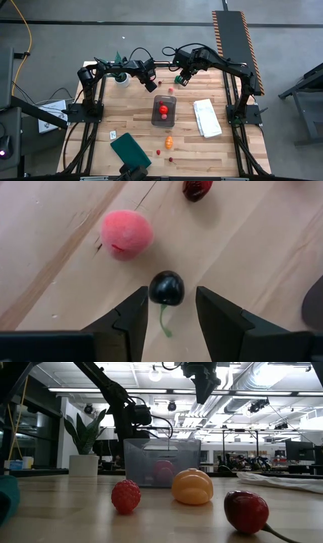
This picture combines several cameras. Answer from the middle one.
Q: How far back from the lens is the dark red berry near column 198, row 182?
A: About 11.6 centimeters
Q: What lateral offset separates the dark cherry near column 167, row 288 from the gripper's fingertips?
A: 0.5 centimeters left
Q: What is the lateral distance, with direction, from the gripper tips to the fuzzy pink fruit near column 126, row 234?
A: 2.9 centimeters left
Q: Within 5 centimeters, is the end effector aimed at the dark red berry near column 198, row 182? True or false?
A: False
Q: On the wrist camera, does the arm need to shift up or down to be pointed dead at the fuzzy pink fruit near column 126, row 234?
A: Up
